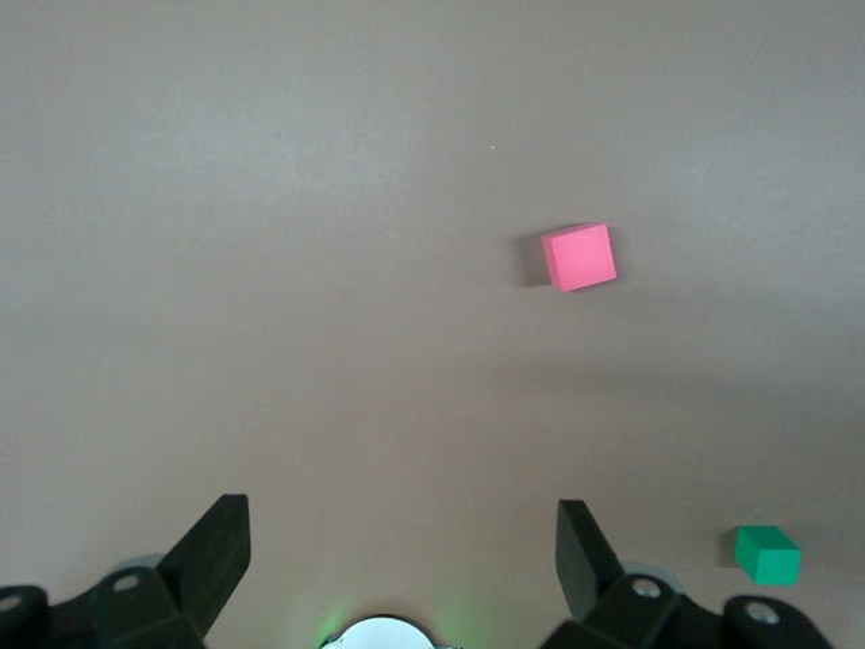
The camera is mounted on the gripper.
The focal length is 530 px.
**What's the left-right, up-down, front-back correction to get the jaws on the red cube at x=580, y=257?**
16.1 cm to the right, 10.4 cm up and 39.9 cm forward

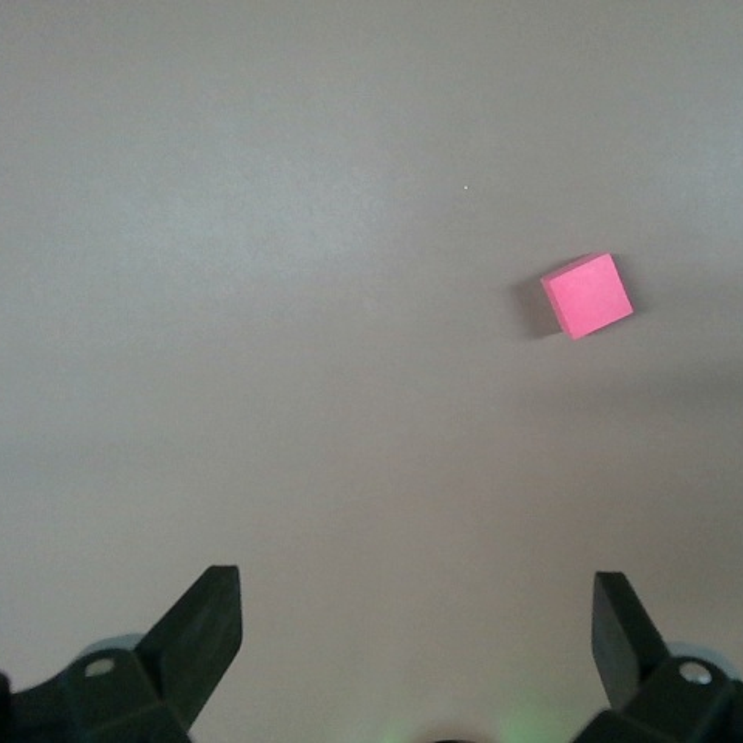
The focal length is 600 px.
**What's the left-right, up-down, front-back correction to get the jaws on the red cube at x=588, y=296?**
13.0 cm to the right, 10.2 cm up and 38.7 cm forward

